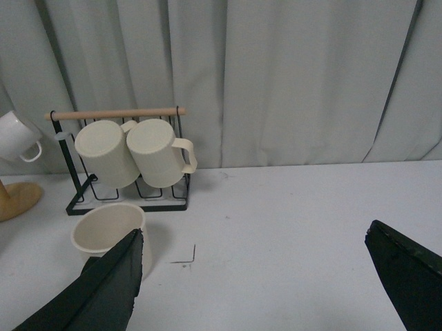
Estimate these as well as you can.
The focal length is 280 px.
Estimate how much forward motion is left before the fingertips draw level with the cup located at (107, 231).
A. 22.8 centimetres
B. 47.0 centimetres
A
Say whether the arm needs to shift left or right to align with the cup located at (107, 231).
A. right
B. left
B
